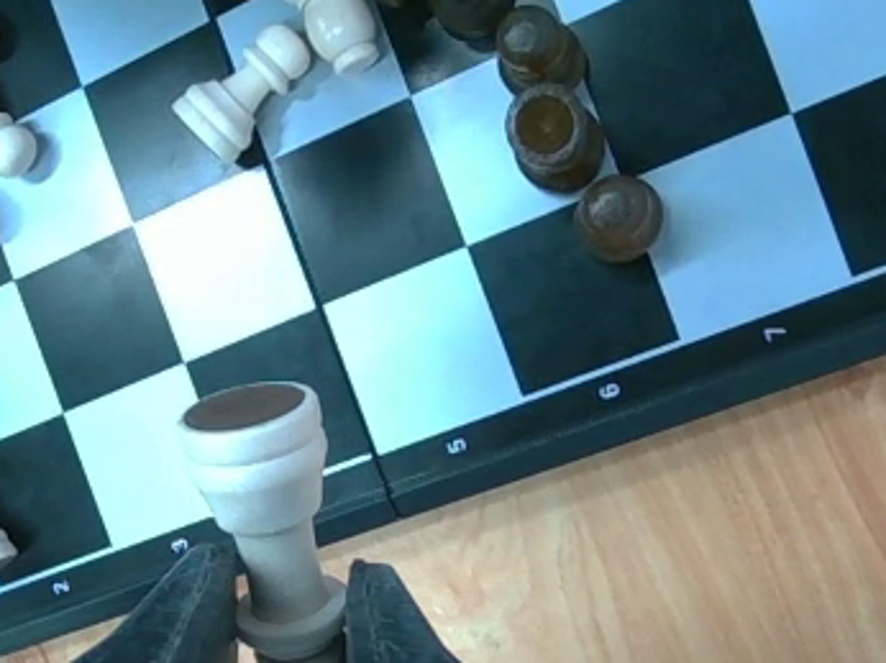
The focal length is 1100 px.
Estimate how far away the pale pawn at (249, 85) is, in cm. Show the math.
Physical size ≈ 2.7 cm
Edges: (198, 136), (298, 37)
Apparent size = sqrt((298 - 198)^2 + (136 - 37)^2) = 141 px
Distance from the camera = focal length * physical size / apparent size = 1100 * 2.7 / 141 = 21.1 cm
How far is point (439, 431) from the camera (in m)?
0.22
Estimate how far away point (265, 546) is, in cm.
13.5
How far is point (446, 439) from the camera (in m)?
0.22
